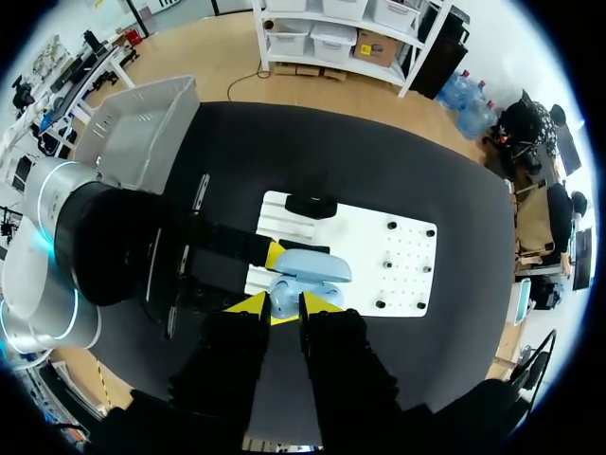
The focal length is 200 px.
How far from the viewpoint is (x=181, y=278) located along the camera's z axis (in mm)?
124

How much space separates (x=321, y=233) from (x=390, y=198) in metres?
0.134

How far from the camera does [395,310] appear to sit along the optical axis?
25.6 centimetres

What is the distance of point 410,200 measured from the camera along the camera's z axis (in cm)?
29.9

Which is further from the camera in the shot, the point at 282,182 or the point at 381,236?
the point at 282,182

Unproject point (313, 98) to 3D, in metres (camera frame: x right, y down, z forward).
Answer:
(0.163, -0.881, 1.236)

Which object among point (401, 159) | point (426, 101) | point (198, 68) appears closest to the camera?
point (401, 159)

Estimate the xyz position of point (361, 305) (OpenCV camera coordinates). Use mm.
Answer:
(102, 123, 260)

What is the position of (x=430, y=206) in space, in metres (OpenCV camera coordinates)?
(0.250, -0.027, 0.297)

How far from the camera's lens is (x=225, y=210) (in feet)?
0.979

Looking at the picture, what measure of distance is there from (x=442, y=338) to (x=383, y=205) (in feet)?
0.939

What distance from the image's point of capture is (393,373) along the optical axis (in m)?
0.238

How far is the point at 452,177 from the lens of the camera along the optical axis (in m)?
0.308

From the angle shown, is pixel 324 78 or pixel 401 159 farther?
pixel 324 78

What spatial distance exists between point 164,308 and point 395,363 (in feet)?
1.142

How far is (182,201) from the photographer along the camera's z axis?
302 mm

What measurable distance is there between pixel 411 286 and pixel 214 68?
6.776 feet

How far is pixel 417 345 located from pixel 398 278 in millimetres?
142

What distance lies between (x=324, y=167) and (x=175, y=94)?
0.350 meters

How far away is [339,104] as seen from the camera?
1.222 meters

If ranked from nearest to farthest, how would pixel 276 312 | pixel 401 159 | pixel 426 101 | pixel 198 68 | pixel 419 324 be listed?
pixel 276 312 < pixel 419 324 < pixel 401 159 < pixel 426 101 < pixel 198 68

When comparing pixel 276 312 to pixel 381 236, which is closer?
pixel 276 312

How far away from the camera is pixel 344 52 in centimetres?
99.8
